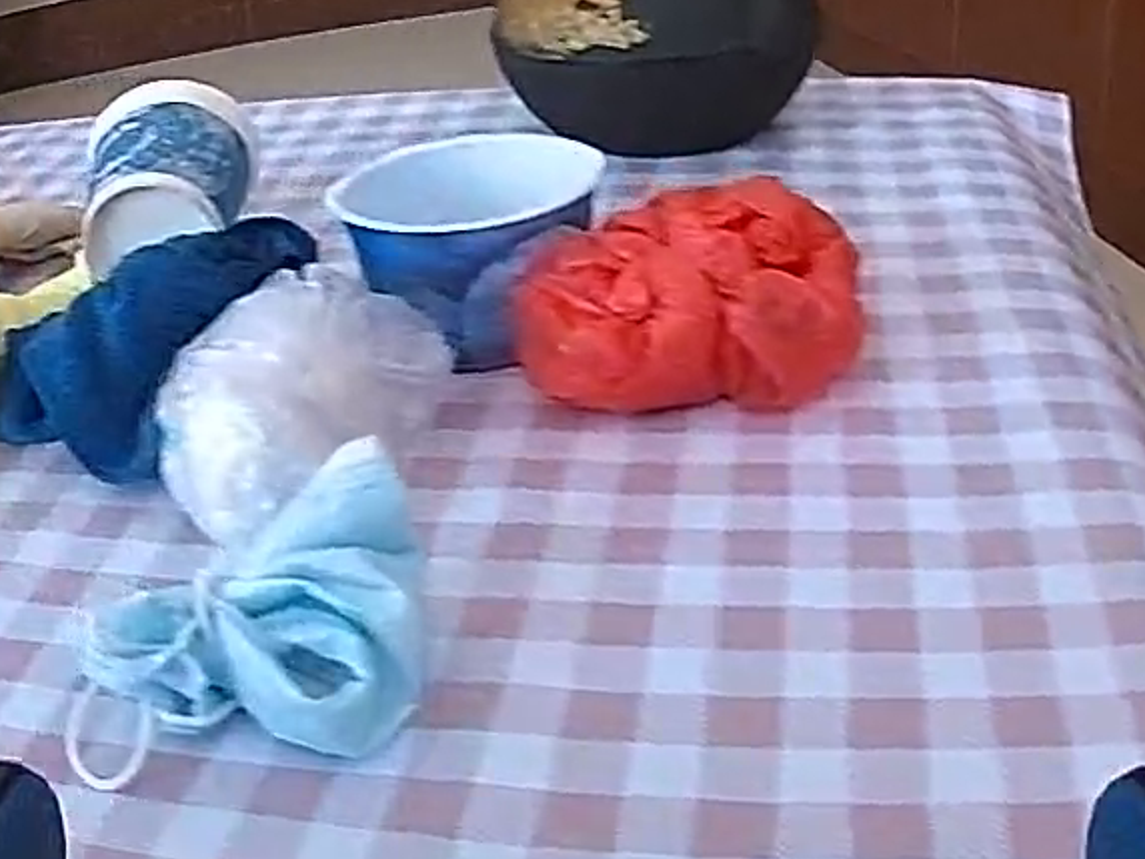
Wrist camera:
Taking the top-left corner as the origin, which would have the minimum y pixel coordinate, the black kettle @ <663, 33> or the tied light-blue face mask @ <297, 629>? The black kettle
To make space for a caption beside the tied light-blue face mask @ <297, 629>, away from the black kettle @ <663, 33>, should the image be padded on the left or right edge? Left
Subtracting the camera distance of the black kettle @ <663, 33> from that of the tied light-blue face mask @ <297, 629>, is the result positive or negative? Negative
